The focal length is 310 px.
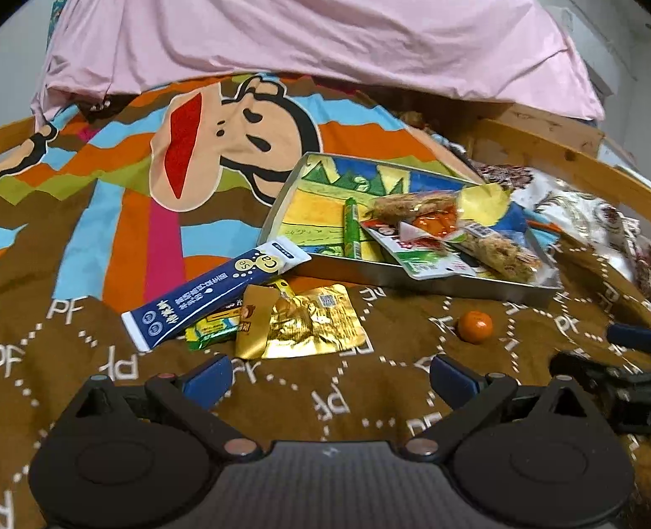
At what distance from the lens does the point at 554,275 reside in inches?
11.47

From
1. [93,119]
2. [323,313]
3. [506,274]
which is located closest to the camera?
[323,313]

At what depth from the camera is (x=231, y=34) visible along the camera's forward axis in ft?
1.766

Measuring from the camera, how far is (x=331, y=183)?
46.2cm

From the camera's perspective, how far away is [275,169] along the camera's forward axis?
1.485 ft

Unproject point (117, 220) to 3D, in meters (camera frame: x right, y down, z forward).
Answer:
(-0.224, -0.051, 0.277)

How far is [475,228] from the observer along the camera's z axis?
34.9cm

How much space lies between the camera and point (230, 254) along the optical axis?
11.94 inches

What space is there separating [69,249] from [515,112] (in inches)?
34.25

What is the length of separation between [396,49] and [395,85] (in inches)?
3.48

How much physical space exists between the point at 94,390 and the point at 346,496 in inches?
3.19

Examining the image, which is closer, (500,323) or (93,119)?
(500,323)

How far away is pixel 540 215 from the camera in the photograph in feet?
1.363

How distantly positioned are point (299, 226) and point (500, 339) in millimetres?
259

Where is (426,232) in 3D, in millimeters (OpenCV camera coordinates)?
(111, -36, 327)

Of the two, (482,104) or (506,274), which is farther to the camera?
(482,104)

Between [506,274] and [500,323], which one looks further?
[506,274]

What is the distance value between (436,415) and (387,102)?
2.323 ft

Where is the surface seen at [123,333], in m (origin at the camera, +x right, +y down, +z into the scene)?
(-0.146, 0.048, 0.185)

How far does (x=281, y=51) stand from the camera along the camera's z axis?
1.826ft

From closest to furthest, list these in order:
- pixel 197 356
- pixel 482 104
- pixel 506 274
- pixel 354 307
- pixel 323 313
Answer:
pixel 197 356, pixel 323 313, pixel 354 307, pixel 506 274, pixel 482 104

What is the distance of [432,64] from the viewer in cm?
57.2

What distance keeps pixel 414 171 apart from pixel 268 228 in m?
0.271
